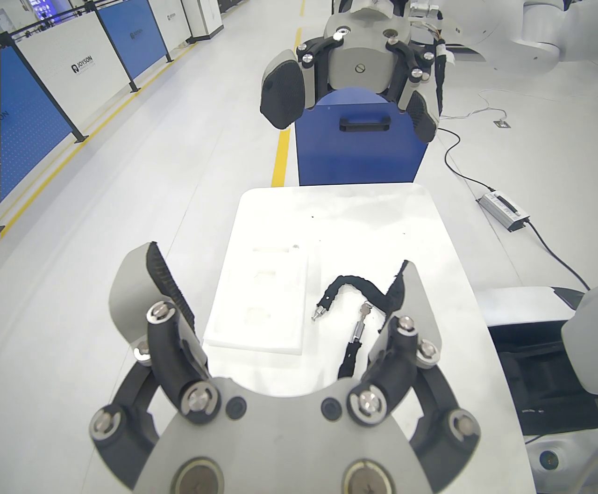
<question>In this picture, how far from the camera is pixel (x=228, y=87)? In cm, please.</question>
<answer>I'd say 289.0 cm.</answer>
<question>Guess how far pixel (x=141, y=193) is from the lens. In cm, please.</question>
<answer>About 181.6 cm from the camera.</answer>
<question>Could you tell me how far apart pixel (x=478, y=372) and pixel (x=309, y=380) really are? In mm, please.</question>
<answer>My estimate is 318 mm.</answer>
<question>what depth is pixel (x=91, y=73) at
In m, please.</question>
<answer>I'd say 2.604 m.</answer>
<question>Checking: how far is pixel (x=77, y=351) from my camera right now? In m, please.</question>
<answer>Roughly 1.109 m from the viewpoint.</answer>
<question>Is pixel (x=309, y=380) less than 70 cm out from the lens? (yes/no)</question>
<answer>yes</answer>
